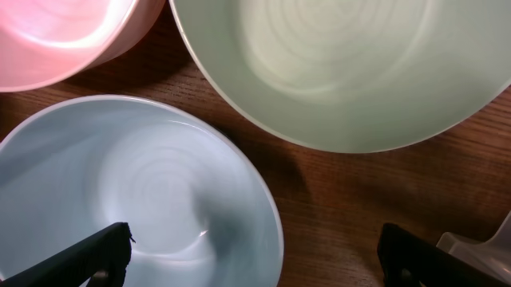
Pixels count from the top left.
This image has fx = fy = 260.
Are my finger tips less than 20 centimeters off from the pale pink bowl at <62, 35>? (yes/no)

yes

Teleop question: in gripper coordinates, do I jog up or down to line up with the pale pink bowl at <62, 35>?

up

